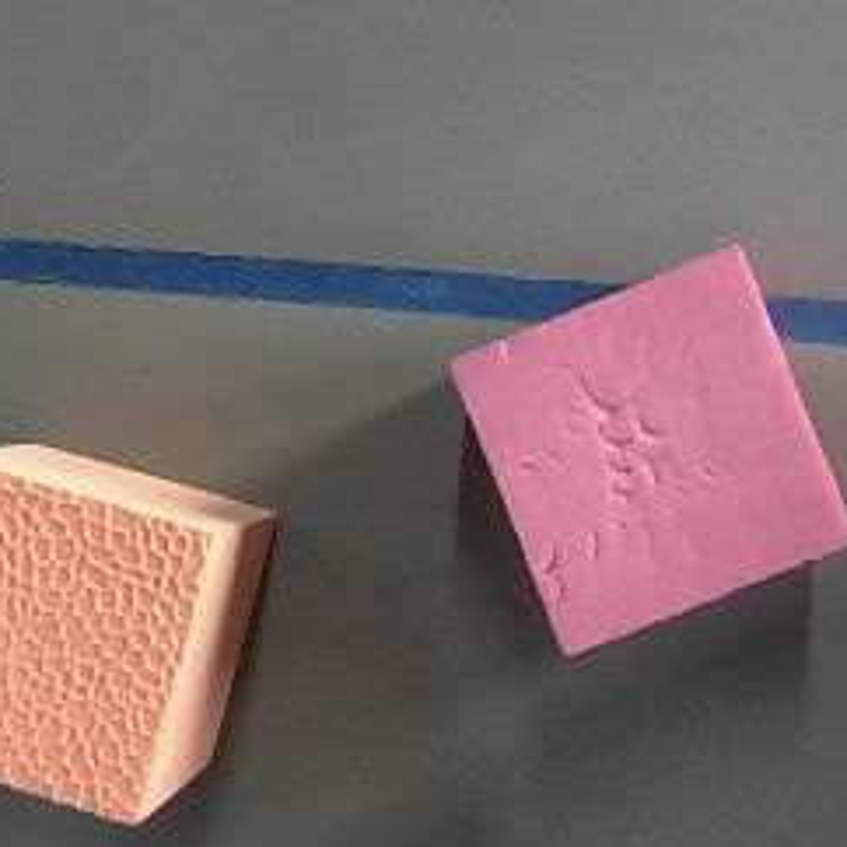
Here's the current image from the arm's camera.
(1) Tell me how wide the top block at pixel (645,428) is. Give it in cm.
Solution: 5.9 centimeters
